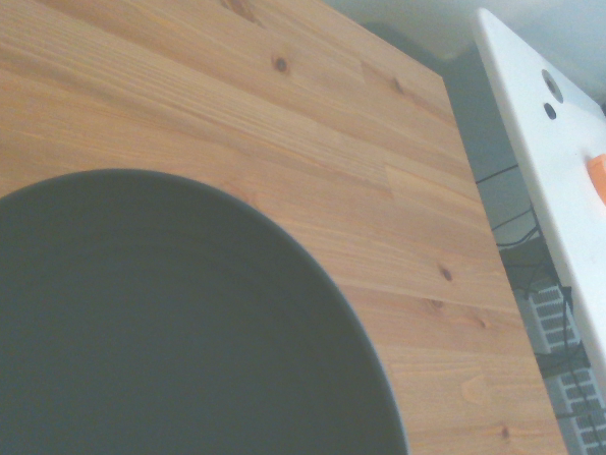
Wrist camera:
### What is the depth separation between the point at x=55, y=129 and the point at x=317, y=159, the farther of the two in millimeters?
About 170 mm further away.

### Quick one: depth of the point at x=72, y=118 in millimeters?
Estimated at 352 mm.

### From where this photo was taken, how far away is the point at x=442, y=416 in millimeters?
Looks like 480 mm.

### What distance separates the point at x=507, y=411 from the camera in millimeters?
553 mm or so.

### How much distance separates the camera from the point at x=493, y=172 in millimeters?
The camera is 1612 mm from the point at x=493, y=172.

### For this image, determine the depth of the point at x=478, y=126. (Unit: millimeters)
Approximately 1423 mm.

